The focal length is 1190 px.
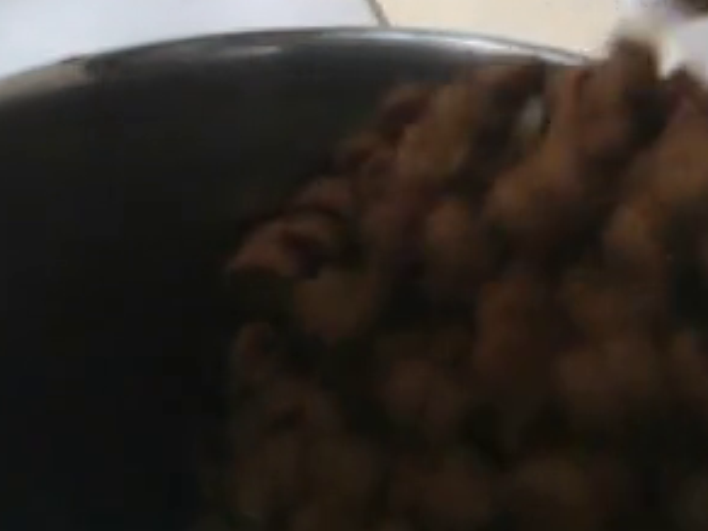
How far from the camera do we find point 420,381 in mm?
111

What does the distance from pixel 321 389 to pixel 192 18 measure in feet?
1.54

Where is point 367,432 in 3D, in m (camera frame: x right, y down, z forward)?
(0.001, 0.014, 0.100)

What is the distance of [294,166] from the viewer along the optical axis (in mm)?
144

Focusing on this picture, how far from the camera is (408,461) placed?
9.5cm

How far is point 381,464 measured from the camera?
9.6 cm

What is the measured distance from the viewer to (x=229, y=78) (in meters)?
0.14

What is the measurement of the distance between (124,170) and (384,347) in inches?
1.65

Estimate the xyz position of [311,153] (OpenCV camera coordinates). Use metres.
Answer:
(-0.005, -0.014, 0.144)

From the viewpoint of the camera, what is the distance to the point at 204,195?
0.470ft

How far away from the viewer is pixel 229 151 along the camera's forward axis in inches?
5.62

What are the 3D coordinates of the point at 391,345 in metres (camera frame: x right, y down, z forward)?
(0.004, 0.008, 0.117)

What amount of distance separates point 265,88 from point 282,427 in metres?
0.06

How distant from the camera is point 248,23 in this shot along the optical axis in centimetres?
56.0

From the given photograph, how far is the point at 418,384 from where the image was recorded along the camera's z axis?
11.0 centimetres
